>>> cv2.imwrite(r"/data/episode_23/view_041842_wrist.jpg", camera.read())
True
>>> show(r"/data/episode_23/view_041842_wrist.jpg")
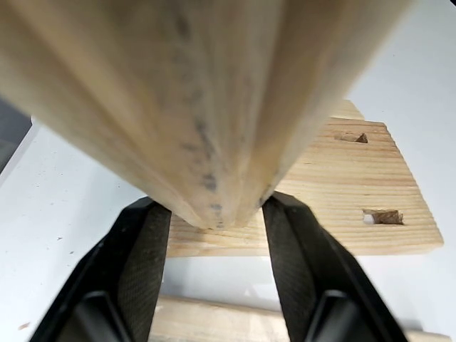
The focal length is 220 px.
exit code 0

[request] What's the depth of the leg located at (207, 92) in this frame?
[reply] Approx. 4.0 cm
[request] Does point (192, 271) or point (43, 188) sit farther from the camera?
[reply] Point (43, 188)
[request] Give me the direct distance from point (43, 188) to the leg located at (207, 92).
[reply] Approx. 19.8 cm
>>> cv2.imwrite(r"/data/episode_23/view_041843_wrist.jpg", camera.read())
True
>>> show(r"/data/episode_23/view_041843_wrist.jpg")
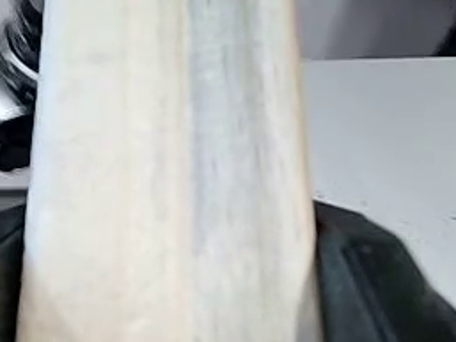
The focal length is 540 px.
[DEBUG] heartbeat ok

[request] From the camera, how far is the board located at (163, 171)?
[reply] Approx. 7.7 cm
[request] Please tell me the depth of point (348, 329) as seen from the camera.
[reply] Approx. 6.7 cm
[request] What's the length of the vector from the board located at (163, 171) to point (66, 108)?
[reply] Approx. 1.9 cm
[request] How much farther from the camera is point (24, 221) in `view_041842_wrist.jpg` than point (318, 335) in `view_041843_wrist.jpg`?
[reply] 8.8 cm
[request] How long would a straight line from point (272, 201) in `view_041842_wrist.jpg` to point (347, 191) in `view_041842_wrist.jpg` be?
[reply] Approx. 9.2 cm
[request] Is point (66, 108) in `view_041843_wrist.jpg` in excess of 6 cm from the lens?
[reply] Yes
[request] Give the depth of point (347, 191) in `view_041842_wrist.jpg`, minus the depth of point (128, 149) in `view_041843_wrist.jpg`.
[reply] 7.0 cm
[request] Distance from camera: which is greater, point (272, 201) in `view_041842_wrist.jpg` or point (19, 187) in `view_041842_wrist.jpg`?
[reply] Point (19, 187) in `view_041842_wrist.jpg`
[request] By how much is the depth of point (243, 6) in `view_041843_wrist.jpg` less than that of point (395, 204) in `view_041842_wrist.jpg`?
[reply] 5.8 cm
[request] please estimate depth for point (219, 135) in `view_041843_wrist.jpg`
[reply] Approx. 8.1 cm
